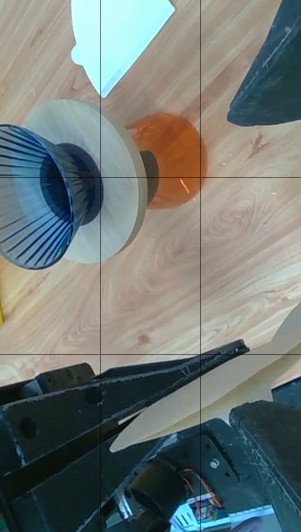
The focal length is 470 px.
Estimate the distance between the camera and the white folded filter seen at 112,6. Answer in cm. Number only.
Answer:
43.6
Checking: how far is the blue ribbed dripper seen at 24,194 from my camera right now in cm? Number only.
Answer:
34.4
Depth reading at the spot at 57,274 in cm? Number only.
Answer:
59.7
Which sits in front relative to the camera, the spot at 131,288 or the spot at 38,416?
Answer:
spot at 38,416
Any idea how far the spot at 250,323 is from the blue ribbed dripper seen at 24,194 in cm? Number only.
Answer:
25.1
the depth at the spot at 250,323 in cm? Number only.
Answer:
46.5
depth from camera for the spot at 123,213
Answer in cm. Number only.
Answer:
32.8
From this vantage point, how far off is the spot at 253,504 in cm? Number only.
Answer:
53.5
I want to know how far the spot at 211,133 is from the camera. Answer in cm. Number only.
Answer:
42.3
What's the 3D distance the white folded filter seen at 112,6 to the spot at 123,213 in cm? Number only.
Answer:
23.3
